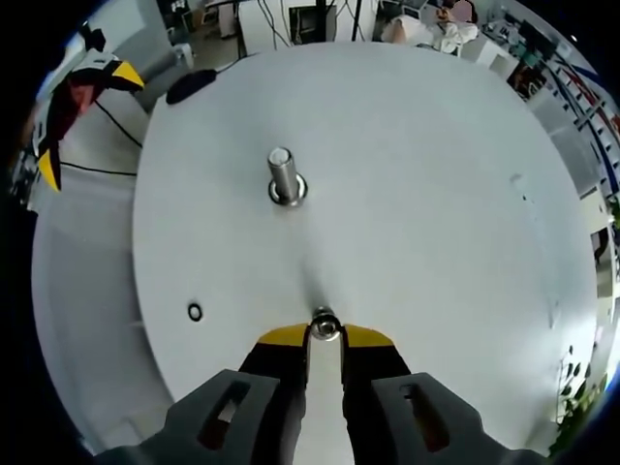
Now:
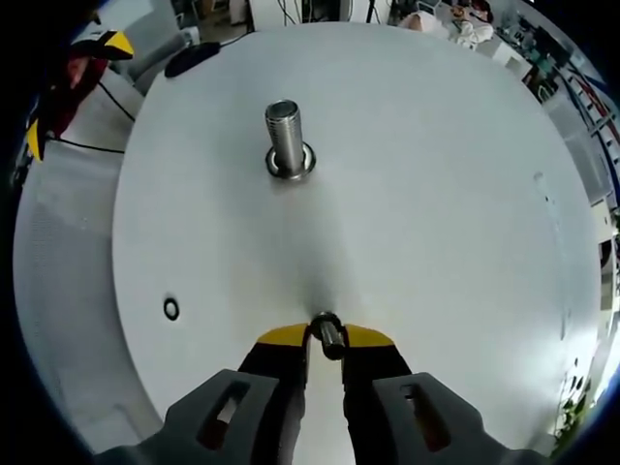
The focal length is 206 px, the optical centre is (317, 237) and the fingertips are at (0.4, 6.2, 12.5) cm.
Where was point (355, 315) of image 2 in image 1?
[353, 317]
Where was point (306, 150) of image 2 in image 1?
[300, 180]
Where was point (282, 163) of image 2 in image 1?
[281, 193]
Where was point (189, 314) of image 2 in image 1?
[212, 316]
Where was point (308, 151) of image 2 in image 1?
[301, 181]
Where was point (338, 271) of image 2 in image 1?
[331, 277]
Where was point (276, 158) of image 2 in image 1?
[277, 188]
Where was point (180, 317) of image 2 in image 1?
[203, 319]
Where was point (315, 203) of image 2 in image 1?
[310, 223]
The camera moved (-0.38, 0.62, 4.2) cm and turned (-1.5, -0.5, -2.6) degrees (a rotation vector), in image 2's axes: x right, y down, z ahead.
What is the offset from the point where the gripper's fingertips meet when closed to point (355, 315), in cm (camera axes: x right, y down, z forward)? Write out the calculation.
Same point in image 1: (353, 317)
Lens distortion: small
Without the rotation = (353, 317) rotated by (1.5, 0.5, 2.6) degrees = (351, 313)
Shift in x = 351 - 355 = -4 px, too small to triangulate
Depth by eye: about 13.3 cm
Right of the camera: about 2.6 cm
Down from the camera: about 5.4 cm
Offset = (right, down, depth) - fingertips = (2.6, 5.4, 13.3) - (0.4, 6.2, 12.5) = (2.2, -0.8, 0.8) cm
If I closed now, would that point be between the fingertips? maybe
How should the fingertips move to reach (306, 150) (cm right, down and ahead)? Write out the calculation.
Same point in image 1: (300, 180)
Lens distortion: too large to triangulate
Depth by eye: about 14.3 cm
Right of the camera: about -0.8 cm
Down from the camera: about -6.4 cm
Offset = (right, down, depth) - fingertips = (-0.8, -6.4, 14.3) - (0.4, 6.2, 12.5) = (-1.2, -12.6, 1.8) cm
If I closed now, would that point be between the fingertips? no
